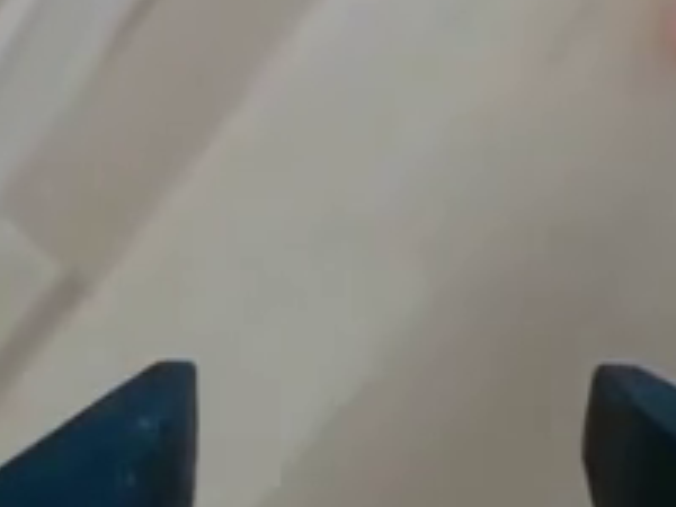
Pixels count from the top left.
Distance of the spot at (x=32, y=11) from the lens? Roughly 398 millimetres
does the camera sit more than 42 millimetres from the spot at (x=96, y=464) Yes
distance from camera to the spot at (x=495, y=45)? Roughly 370 millimetres
